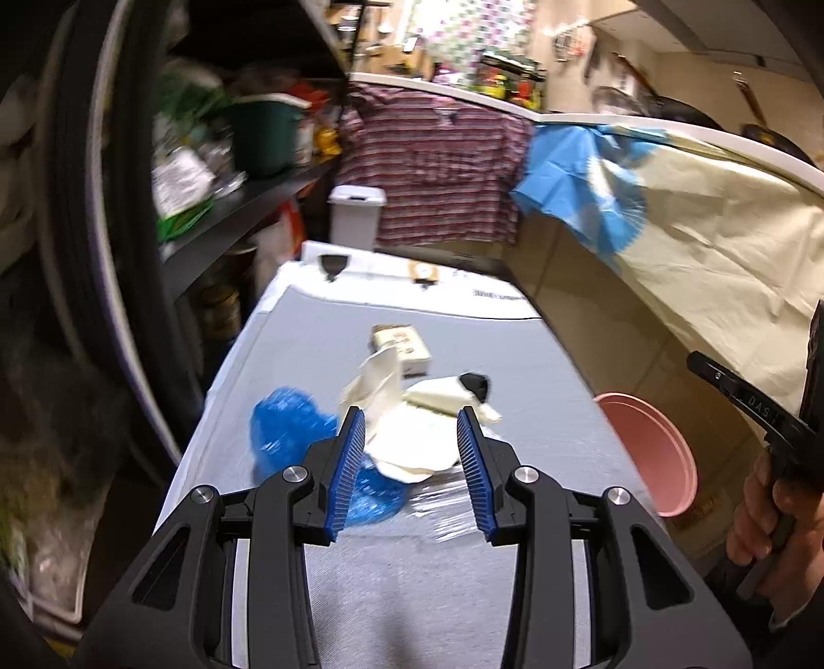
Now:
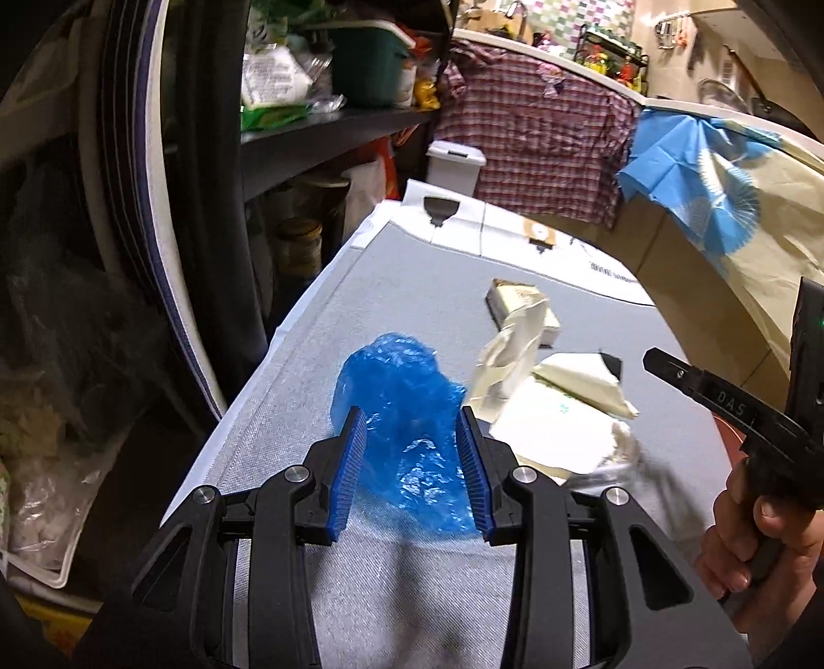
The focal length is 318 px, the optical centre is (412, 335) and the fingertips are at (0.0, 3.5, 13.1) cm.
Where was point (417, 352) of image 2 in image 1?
[299, 398]
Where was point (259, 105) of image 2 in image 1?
[172, 214]
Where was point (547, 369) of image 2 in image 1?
[413, 394]
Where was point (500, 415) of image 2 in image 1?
[377, 435]
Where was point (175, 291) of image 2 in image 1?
[134, 368]
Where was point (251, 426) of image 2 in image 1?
[200, 466]
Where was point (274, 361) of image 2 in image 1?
[210, 415]
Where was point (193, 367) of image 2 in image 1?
[154, 426]
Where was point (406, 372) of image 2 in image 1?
[291, 414]
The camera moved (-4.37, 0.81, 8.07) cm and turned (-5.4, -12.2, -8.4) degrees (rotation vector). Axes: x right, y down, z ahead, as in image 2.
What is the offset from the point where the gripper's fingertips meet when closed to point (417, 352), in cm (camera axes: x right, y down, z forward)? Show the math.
In image 1: (299, 398)
Lens distortion: too large to triangulate
Estimated depth ~ 16.7 cm
Right of the camera = (x - centre x) * depth / focal length = (417 - 412) * 16.7 / 318 = 0.3 cm
Down from the camera = (y - centre y) * depth / focal length = (352 - 335) * 16.7 / 318 = 0.9 cm
Offset = (right, down, depth) - fingertips = (0.3, 0.9, 16.7) - (0.0, 3.5, 13.1) = (0.3, -2.6, 3.6) cm
Would closing now pinch that exact spot? no
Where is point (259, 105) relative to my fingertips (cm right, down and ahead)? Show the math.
In image 1: (172, 214)
Lens distortion: too large to triangulate
Estimated depth ~ 18.1 cm
Right of the camera ~ -12.2 cm
Down from the camera ~ -18.3 cm
Offset = (right, down, depth) - fingertips = (-12.2, -18.3, 18.1) - (0.0, 3.5, 13.1) = (-12.2, -21.8, 5.0) cm
Would closing now pinch that exact spot? no
